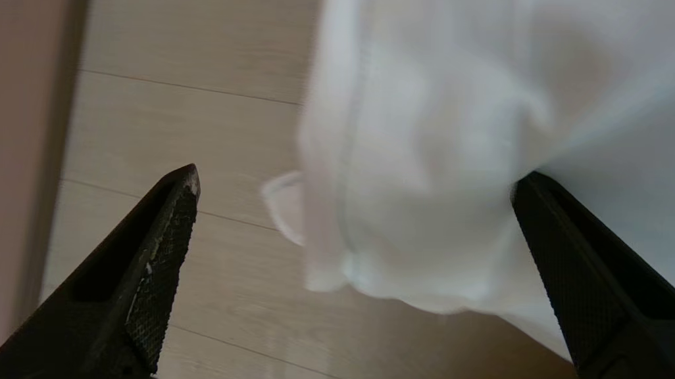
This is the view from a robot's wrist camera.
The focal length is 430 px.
[request] How far apart are point (277, 302) and the floor near (193, 90) in real space, point to point?
[reply] 0.359 m
[request] Say how far point (112, 207) is from point (115, 177).
[reply] 0.051 m
[request] In this picture, how far from the camera is point (66, 87)?
[reply] 0.717 m
[request] How far does the camera sit from point (451, 374)?
[reply] 0.616 m
